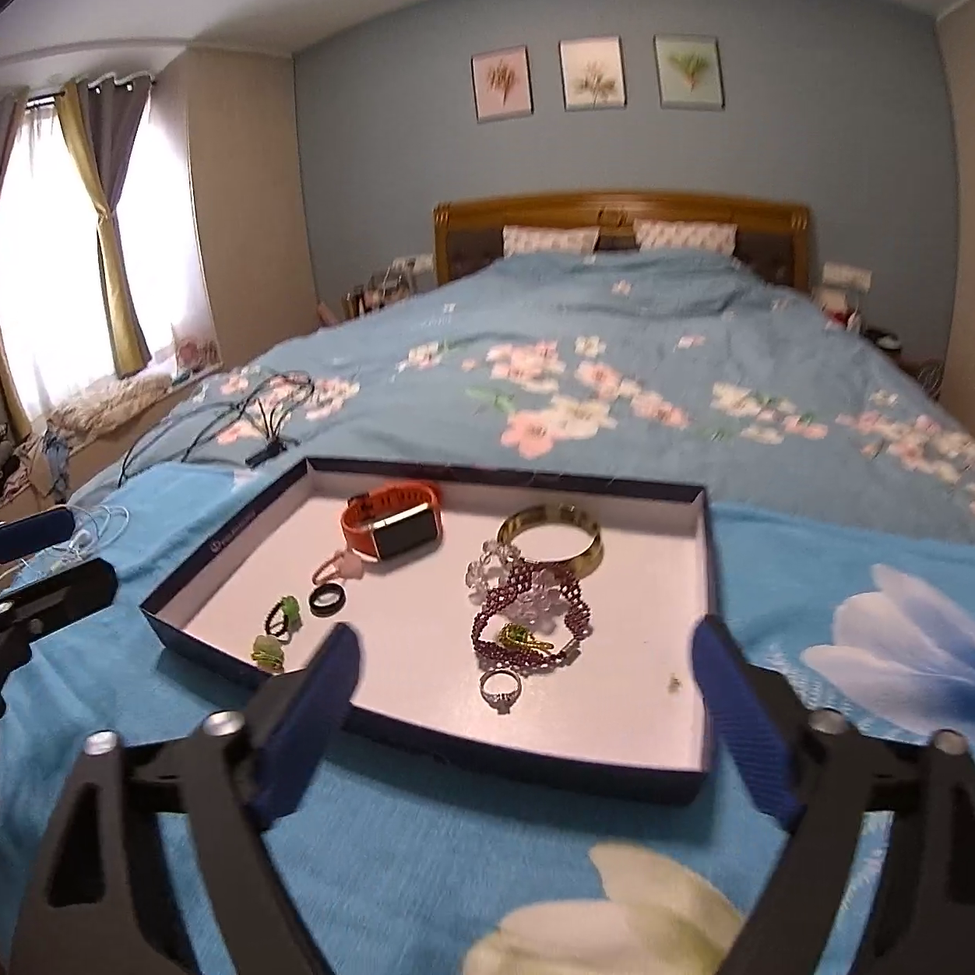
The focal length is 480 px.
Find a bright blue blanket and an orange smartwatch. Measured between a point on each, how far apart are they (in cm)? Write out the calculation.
Bright blue blanket: pixel (410, 864), depth ≈ 13.5 cm
Orange smartwatch: pixel (406, 522), depth ≈ 28.3 cm
Offset in the image plane ≈ 12.3 cm
Depth offset = 28.3 - 13.5 = 14.8 cm
Distance = √(offset in the image plane² + depth offset²) = √(12.3² + 14.8²) = 19.2 cm
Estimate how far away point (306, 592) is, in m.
0.265
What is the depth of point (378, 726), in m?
0.167
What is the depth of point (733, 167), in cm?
160.9
